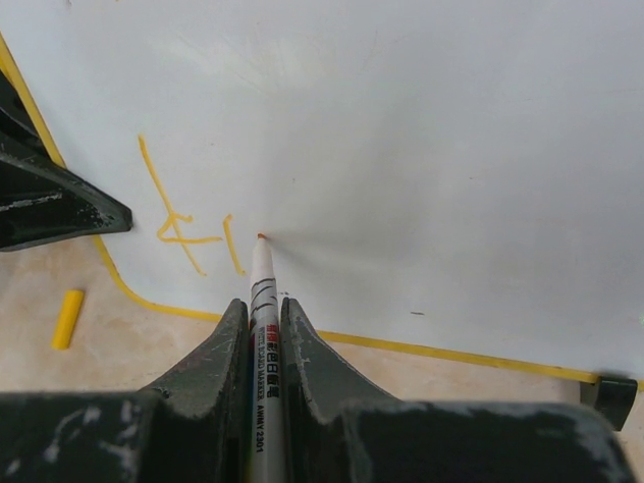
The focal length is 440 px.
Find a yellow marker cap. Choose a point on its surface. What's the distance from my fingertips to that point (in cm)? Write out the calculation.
Where the fingertips would meet: at (269, 308), depth ≈ 14.9 cm
Yellow marker cap: at (72, 301), depth ≈ 31.0 cm
Forward = object depth - fingertip depth = 31.0 - 14.9 = 16.1 cm
Right of the fingertips ≈ -14.4 cm
Down from the fingertips ≈ 1.7 cm
Distance = sqrt(forward^2 + right^2 + down^2) = sqrt(16.1^2 + (-14.4)^2 + 1.7^2) = 21.7 cm
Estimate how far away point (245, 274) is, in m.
0.22
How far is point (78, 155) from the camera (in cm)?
20.9
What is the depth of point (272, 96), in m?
0.16
